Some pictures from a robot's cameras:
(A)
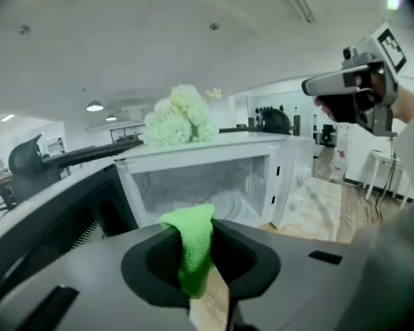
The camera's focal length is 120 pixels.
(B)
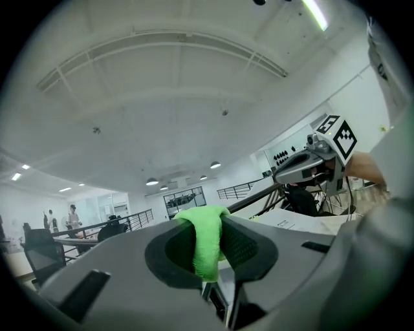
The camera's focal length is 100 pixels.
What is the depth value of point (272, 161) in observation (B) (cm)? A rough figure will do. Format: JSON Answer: {"value_cm": 483}
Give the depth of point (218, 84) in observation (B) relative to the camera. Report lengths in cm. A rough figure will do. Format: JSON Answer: {"value_cm": 209}
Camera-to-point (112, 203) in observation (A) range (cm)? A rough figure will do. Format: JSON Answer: {"value_cm": 14}
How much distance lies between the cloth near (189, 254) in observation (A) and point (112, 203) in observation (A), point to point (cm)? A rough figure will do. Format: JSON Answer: {"value_cm": 14}
